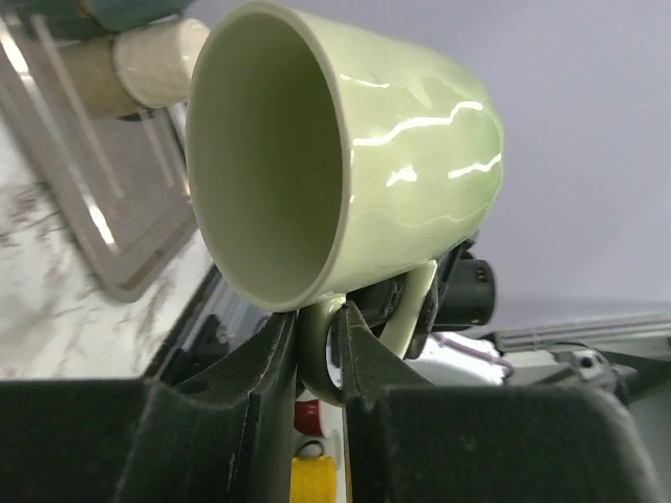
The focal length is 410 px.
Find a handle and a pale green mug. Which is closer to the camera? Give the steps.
Handle: at (316, 319), depth ~ 12.7 cm
Pale green mug: at (367, 194), depth ~ 9.4 cm
Depths: 9.4 < 12.7
Closer to the camera: pale green mug
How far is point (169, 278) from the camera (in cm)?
50.2
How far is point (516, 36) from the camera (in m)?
0.552
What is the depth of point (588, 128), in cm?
60.4
